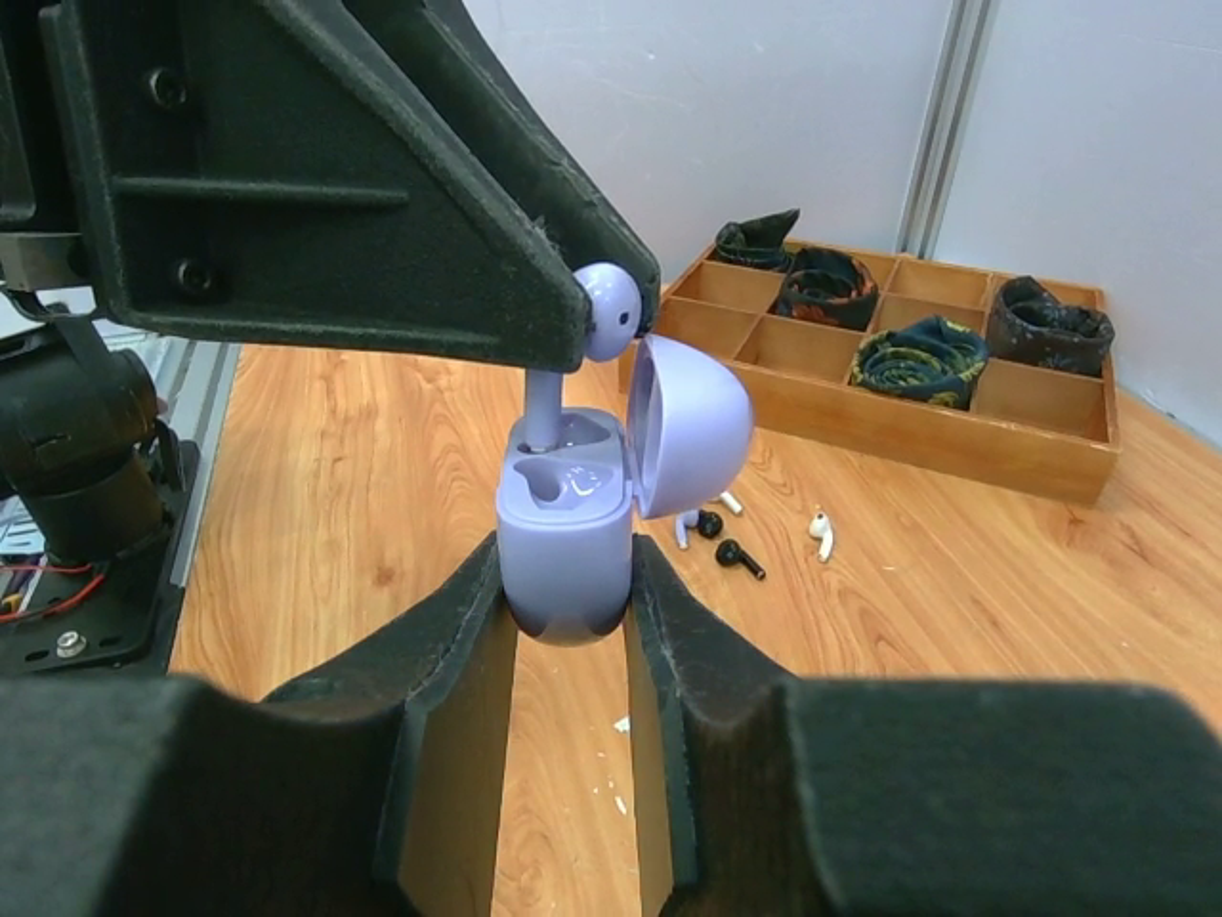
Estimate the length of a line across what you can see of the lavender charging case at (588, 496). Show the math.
Physical span ≈ 4.6 cm
Edges: (508, 597), (702, 353)
Apparent span = √((702 − 508)² + (597 − 353)²) = 312 px
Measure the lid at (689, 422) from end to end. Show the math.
Physical span ≈ 2.5 cm
Edges: (689, 346), (689, 509)
Apparent span = 509 − 346 = 163 px
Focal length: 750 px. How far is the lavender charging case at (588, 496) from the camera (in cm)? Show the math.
Distance = focal length × physical span ÷ apparent span = 750 × 4.6 ÷ 312 = 11.1 cm
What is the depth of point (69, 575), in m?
0.434
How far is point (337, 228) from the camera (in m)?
0.116
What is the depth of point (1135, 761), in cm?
3.2
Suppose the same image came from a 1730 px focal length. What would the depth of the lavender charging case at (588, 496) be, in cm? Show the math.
Distance = focal length × physical span ÷ apparent span = 1730 × 4.6 ÷ 312 = 25.5 cm
